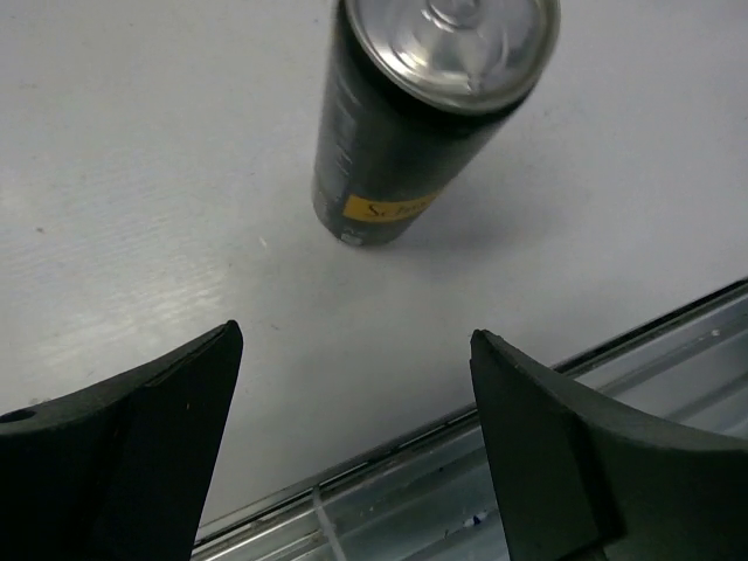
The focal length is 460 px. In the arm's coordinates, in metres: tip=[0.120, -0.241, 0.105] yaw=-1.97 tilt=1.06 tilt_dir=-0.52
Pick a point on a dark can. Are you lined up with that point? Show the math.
Dark can: pixel (427, 75)
Going straight down, the gripper lands at: (325, 345)
Gap right in the image ≈ 0.008 m
Gap up in the image ≈ 0.061 m
Image right, in the arm's axes = (cos(yaw), sin(yaw)) = (cos(-1.97), sin(-1.97)) = (-0.389, -0.921)
Image up, in the arm's axes = (-sin(yaw), cos(yaw)) = (0.921, -0.389)
Move = gap right × image right + gap up × image up = 0.008 × (-0.389, -0.921) + 0.061 × (0.921, -0.389) = (0.053, -0.031) m
Target = tip + move = (0.120, -0.241) + (0.053, -0.031) = (0.173, -0.272) m
Length of the move = √(0.053² + (-0.031)²) = 0.061 m
Lined up (within 0.02 m)? 0.061 ≥ 0.02, so no
